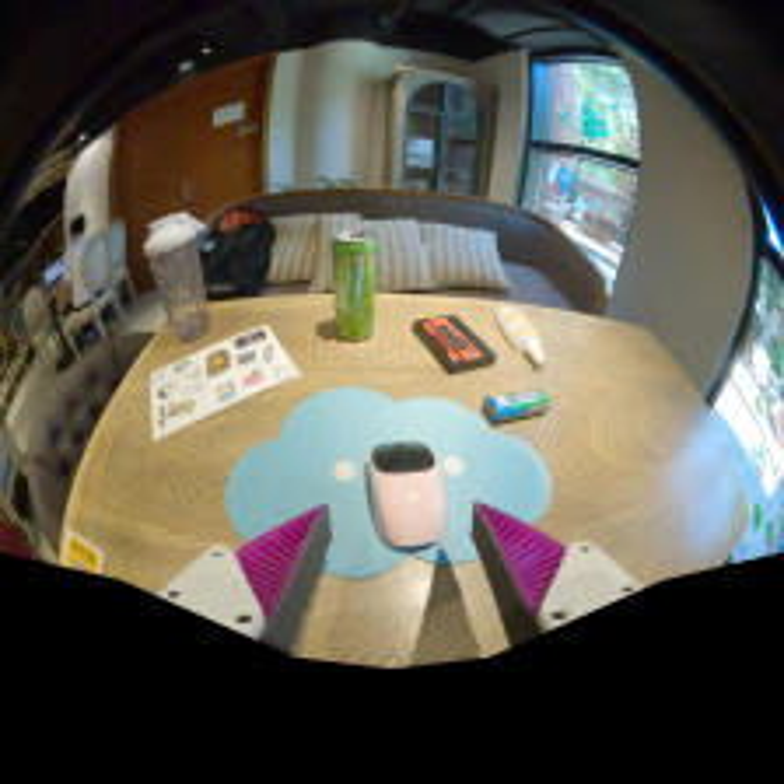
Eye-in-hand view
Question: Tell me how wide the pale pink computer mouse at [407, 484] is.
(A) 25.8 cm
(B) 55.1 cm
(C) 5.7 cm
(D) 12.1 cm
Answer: C

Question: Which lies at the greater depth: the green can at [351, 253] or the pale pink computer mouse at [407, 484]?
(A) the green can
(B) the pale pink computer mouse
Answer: A

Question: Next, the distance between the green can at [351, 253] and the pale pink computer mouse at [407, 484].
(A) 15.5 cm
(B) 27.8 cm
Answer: B

